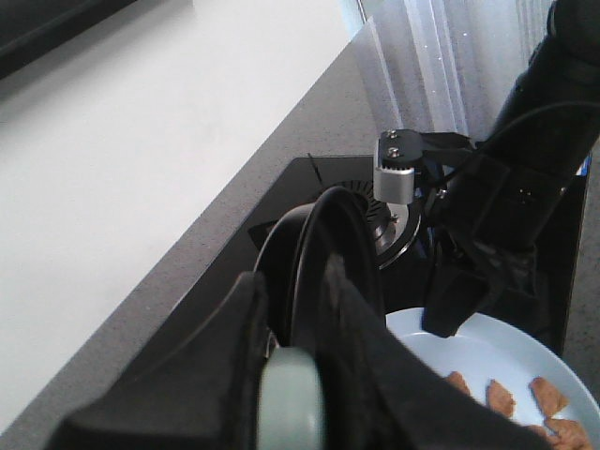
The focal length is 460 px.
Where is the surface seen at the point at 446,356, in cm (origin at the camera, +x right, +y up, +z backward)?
(11.0, -11.4, -34.8)

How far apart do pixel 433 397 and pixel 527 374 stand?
309 mm

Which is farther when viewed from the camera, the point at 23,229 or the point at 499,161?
the point at 23,229

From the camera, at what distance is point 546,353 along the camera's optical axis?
1.047 ft

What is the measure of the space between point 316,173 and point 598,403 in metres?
0.45

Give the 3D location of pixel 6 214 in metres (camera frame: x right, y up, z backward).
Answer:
(-0.314, -0.010, -0.494)

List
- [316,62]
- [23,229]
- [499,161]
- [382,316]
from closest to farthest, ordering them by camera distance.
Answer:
[382,316]
[499,161]
[23,229]
[316,62]

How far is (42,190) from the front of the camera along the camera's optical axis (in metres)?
0.52

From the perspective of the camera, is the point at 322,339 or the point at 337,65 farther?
the point at 337,65

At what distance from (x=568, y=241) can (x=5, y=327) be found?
1.911ft

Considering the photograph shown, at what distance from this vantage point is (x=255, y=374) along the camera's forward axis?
0.292 ft

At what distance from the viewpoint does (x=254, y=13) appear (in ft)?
2.63

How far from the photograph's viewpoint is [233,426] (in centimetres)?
6.1

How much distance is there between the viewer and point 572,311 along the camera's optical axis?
1.258 feet

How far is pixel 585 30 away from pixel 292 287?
8.35 inches

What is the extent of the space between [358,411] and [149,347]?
51.7cm

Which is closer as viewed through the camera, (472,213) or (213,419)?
(213,419)

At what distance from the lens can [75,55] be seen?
54.5 cm

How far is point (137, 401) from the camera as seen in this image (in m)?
0.06

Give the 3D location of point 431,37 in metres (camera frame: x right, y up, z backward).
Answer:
(0.269, 0.343, -0.949)

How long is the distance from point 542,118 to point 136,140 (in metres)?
0.51

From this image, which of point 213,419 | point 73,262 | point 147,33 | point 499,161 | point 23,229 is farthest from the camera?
point 147,33

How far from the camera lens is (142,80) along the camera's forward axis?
62.3cm
